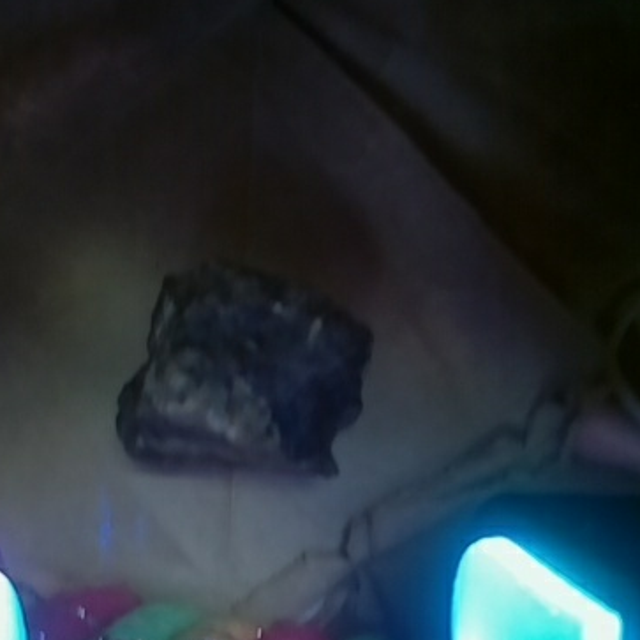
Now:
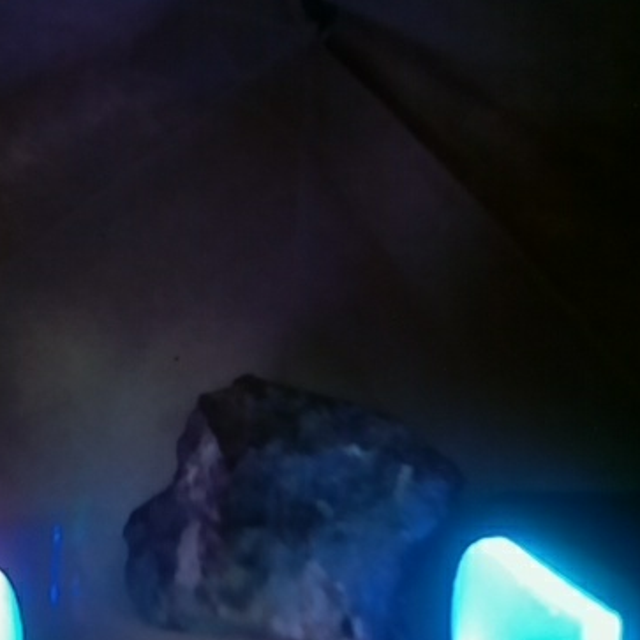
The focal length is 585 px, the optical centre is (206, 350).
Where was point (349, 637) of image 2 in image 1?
[271, 437]
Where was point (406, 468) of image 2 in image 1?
[317, 319]
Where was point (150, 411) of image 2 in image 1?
[136, 309]
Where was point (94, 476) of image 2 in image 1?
[93, 360]
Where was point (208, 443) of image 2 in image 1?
[169, 308]
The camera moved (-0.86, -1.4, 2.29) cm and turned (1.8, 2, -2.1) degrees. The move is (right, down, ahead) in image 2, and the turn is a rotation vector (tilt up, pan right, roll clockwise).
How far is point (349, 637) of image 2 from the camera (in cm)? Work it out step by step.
Same point in image 1: (271, 437)
Lens distortion: small
Corrected for the turn = (271, 437) rotated by (-1.8, -2, 2.1) degrees = (247, 458)
Disparity in y = 458 - 637 = -179 px
Pixels from centre = 458 - 350 = 108 px
Depth = (focal length * move down - pixels from centre * move ahead) / disparity = (585 * (-1.4) - 108 * 2.29) / (-179) = (-819 - 247.32) / (-179) = -1066.32 / (-179) = 6.0 cm
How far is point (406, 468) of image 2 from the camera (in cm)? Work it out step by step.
Same point in image 1: (317, 319)
Lens distortion: small
Corrected for the turn = (317, 319) rotated by (-1.8, -2, 2.1) degrees = (297, 341)
Disparity in y = 341 - 468 = -127 px
Pixels from centre = 341 - 350 = -9 px
Depth = (focal length * move down - pixels from centre * move ahead) / disparity = (585 * (-1.4) - (-9) * 2.29) / (-127) = (-819 - (-20.61)) / (-127) = -798.39 / (-127) = 6.3 cm
